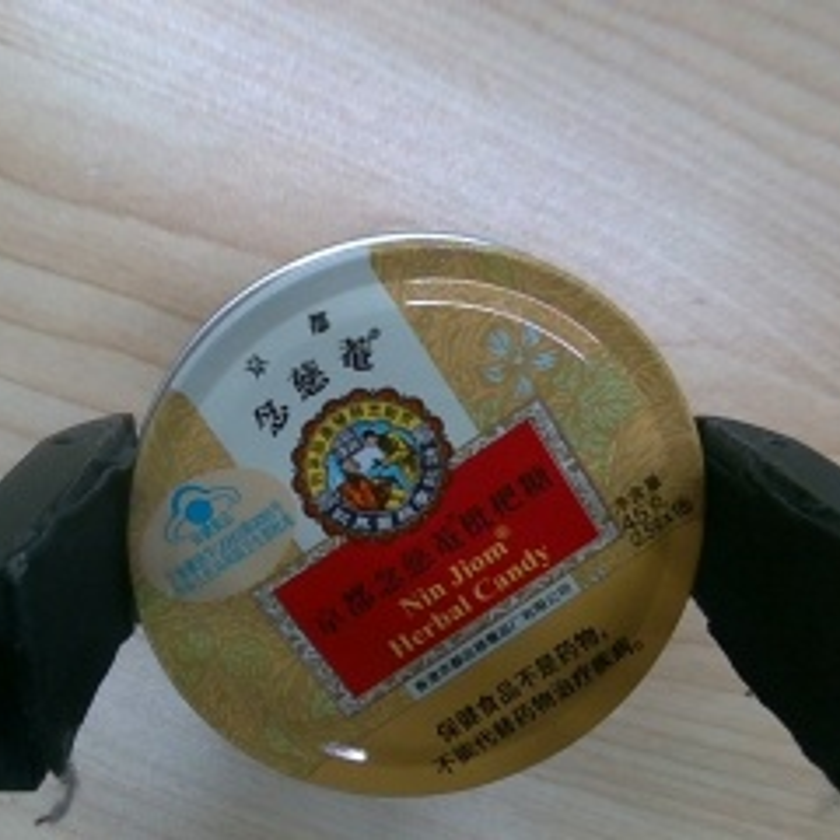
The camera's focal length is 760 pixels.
Prompt: Quick one: is the round gold candy tin located at 414,523 under 9 cm wide?
[a] Yes
[b] No
Response: [a] Yes

Prompt: Quick one: depth of the round gold candy tin located at 414,523?
[a] 2.1 cm
[b] 3.3 cm
[c] 7.6 cm
[d] 5.0 cm
Response: [c] 7.6 cm

